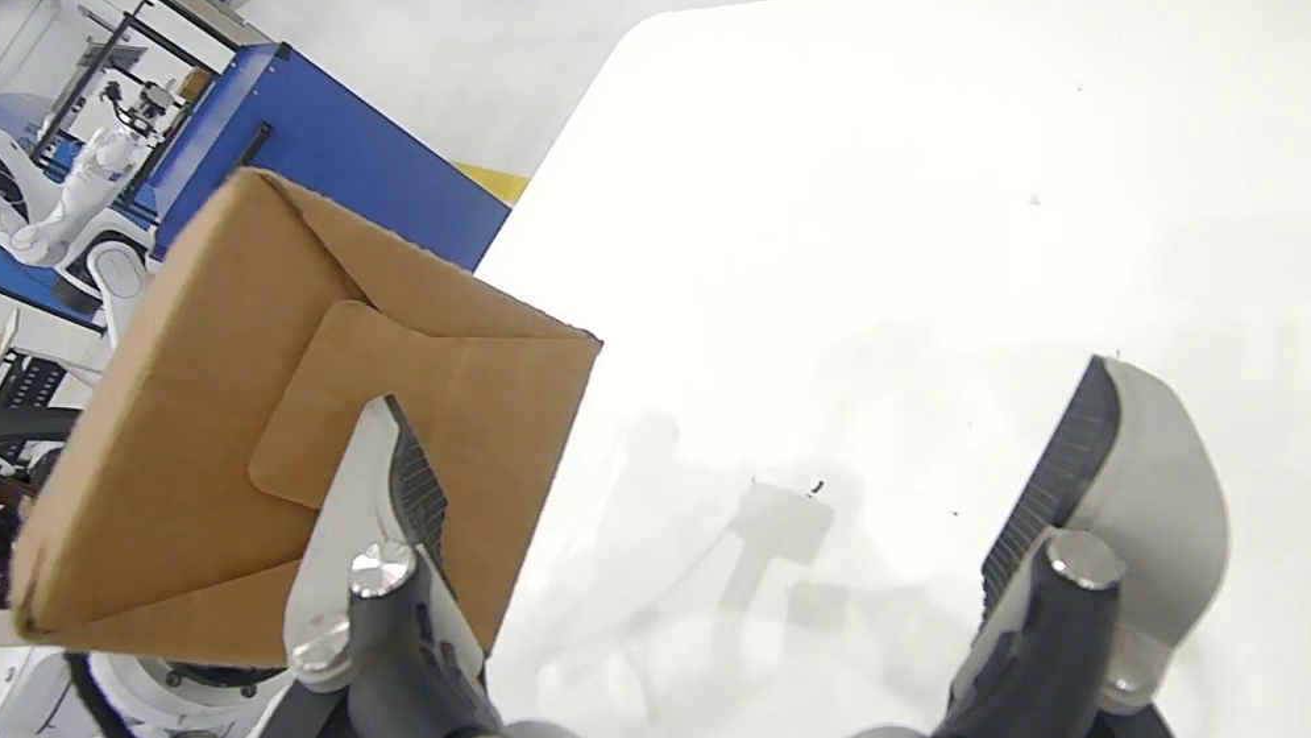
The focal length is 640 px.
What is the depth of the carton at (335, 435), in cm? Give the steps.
Real span ≈ 8.6 cm
Edges: (219, 661), (429, 253)
Span in the image = sqrt((429 - 219)^2 + (661 - 253)^2) = 459 px
Distance = focal length * real span / span in the image = 640 * 8.6 / 459 = 12.0 cm
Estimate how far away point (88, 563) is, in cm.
9.1
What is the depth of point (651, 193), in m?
0.564
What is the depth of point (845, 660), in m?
0.316
